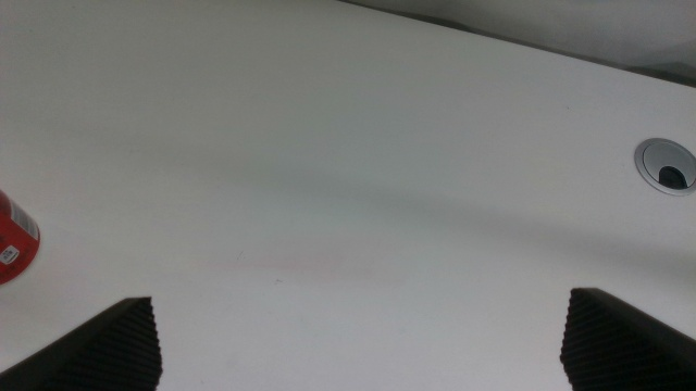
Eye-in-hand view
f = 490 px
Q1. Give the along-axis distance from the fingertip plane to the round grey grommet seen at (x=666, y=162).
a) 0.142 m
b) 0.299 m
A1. b)

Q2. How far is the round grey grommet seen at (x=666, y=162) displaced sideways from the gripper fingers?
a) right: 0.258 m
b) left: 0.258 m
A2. a)

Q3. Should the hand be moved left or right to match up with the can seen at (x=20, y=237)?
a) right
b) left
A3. b)

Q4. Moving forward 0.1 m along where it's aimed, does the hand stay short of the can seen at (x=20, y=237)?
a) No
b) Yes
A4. b)

